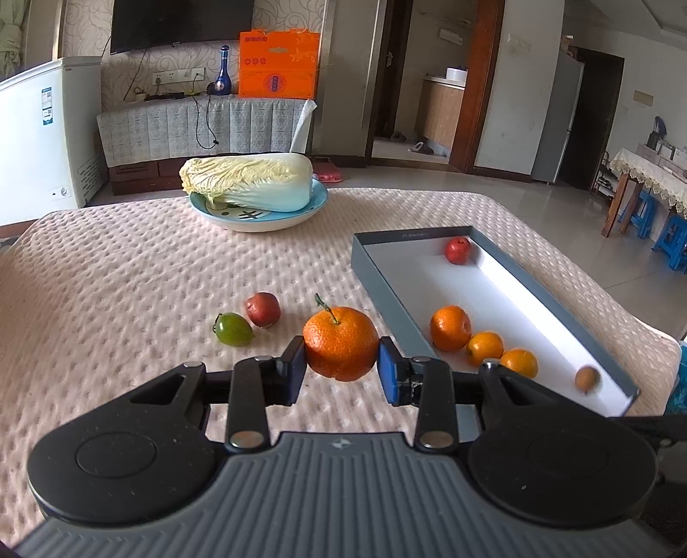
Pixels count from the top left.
<question>From this vantage point, how far off is point [367, 119]? Give it in m.</question>
<answer>approximately 2.06 m</answer>
<question>Tell me by how much point [366, 116] is farther from the camera than point [454, 287]. Give it in m.</question>
<answer>approximately 1.69 m</answer>
<question>Relative to point [206, 256], how far back does point [571, 248] sit? Give it in m.</question>
<answer>approximately 1.38 m</answer>
<question>Could you estimate how far point [369, 127] is from the camera? Give it in m.</question>
<answer>approximately 2.09 m</answer>
<question>Point [206, 256] and point [366, 116]: distance? Give it in m.</question>
<answer>approximately 2.01 m</answer>
<question>What's the range from the camera to point [433, 45]? Give it in m.</question>
<answer>approximately 2.83 m</answer>
